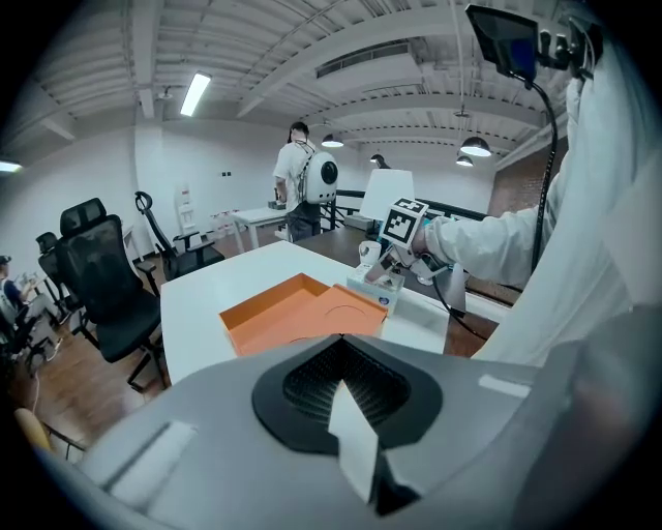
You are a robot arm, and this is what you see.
Query: Q: distance between the box located at (301, 311) and the surface at (261, 360)?
a. 22.9 cm b. 43.5 cm
Result: a. 22.9 cm
Query: Is the surface at (246, 342) nearer the camera than the surface at (215, 199) is?
a. Yes b. No
Result: a. Yes
Query: At what distance from the camera does the box located at (301, 311) appear?
a. 14.0 cm b. 61.3 cm c. 29.3 cm
Result: c. 29.3 cm
Query: So which is further, the surface at (319, 325) or the surface at (261, 360)?
a. the surface at (319, 325) b. the surface at (261, 360)
Result: a. the surface at (319, 325)
Query: What's the depth to the surface at (463, 307)?
a. 26.6 cm b. 37.6 cm
Result: b. 37.6 cm
